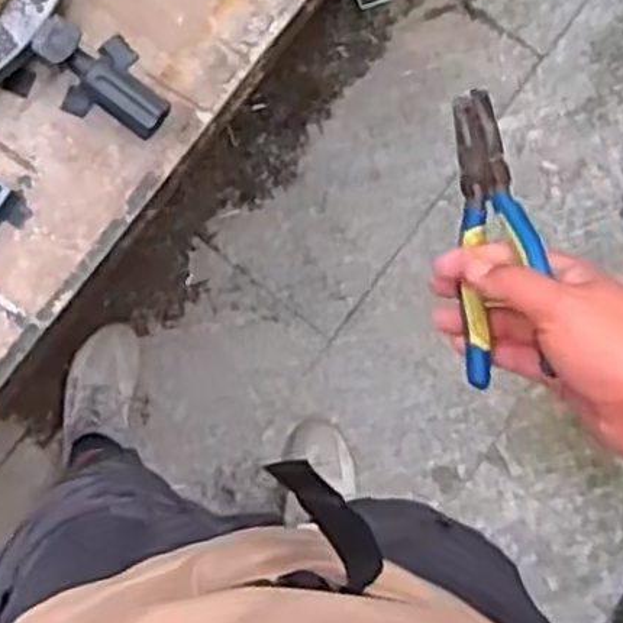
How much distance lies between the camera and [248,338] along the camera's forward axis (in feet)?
4.981

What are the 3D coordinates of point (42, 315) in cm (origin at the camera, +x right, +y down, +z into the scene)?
(-23.4, 0.4, 79.6)

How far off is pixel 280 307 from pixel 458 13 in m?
0.577

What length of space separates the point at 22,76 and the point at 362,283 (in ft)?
2.713

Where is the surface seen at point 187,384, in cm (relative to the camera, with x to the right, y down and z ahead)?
(-20.0, 11.4, 150.0)

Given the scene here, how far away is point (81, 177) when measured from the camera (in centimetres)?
79.7

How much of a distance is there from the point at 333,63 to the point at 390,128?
14.3cm

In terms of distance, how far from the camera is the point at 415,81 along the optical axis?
1561 mm

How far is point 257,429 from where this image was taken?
1.517 metres

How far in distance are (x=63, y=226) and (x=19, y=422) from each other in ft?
2.437

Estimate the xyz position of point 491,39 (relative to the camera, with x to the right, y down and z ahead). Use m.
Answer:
(0.297, -0.456, 1.584)

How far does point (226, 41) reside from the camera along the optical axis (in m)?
0.824

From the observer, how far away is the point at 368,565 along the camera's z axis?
535 mm

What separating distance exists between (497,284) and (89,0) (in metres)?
0.468

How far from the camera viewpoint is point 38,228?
796mm

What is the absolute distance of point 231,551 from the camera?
0.611 meters

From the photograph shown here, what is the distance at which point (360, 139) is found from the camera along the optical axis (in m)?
1.550
